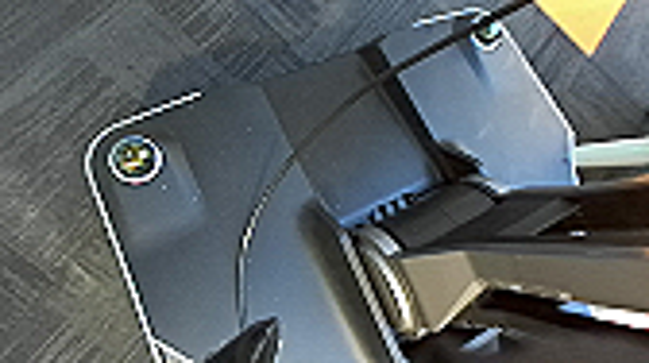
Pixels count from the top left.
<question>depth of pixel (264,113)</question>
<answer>I'd estimate 43.9 centimeters.</answer>
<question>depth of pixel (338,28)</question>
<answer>I'd estimate 76.5 centimeters.</answer>
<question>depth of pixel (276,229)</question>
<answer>I'd estimate 40.3 centimeters.</answer>
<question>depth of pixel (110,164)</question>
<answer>I'd estimate 38.0 centimeters.</answer>
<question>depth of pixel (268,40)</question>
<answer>I'd estimate 72.0 centimeters.</answer>
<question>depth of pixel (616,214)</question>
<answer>I'd estimate 23.8 centimeters.</answer>
